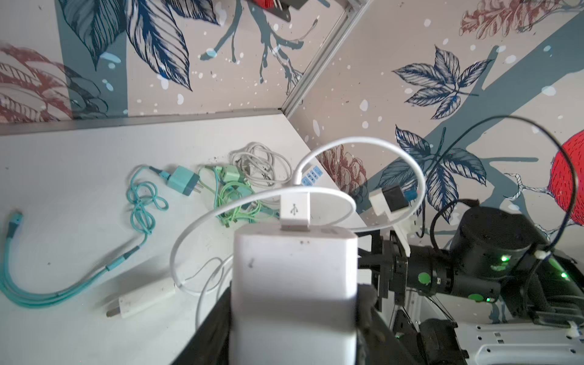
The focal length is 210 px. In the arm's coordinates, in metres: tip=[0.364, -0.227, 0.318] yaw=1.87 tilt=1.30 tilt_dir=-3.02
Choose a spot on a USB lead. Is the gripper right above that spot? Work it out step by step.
USB lead: at (294, 208)
Going straight down, the gripper lands at: (289, 296)
Error right in the picture ≈ -0.015 m (as if seen from straight overhead; perspective puts the point's pixel right of the landing spot)
Error up in the picture ≈ 0.023 m
Picture right, in the arm's axes = (cos(yaw), sin(yaw)) = (cos(1.87), sin(1.87)) = (-0.295, 0.956)
Picture up, in the arm's axes = (-sin(yaw), cos(yaw)) = (-0.956, -0.295)
Move = error right · picture right + error up · picture up = -0.015 · (-0.295, 0.956) + 0.023 · (-0.956, -0.295) = (-0.018, -0.021) m
Target = tip + move = (0.364, -0.227) + (-0.018, -0.021) = (0.346, -0.248) m
Distance to move = √((-0.018)² + (-0.021)²) = 0.028 m
Lined up (within 0.02 m)? 0.028 ≥ 0.02, so no
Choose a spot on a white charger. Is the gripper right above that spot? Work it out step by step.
White charger: at (294, 284)
Going straight down, the gripper lands at: (289, 296)
Error right in the picture ≈ -0.011 m (as if seen from straight overhead; perspective puts the point's pixel right of the landing spot)
Error up in the picture ≈ -0.003 m
Picture right, in the arm's axes = (cos(yaw), sin(yaw)) = (cos(1.87), sin(1.87)) = (-0.295, 0.956)
Picture up, in the arm's axes = (-sin(yaw), cos(yaw)) = (-0.956, -0.295)
Move = error right · picture right + error up · picture up = -0.011 · (-0.295, 0.956) + (-0.003) · (-0.956, -0.295) = (0.006, -0.010) m
Target = tip + move = (0.364, -0.227) + (0.006, -0.010) = (0.370, -0.237) m
Distance to move = √(0.006² + (-0.010)²) = 0.012 m
Lined up (within 0.02 m)? 0.012 < 0.02, so yes
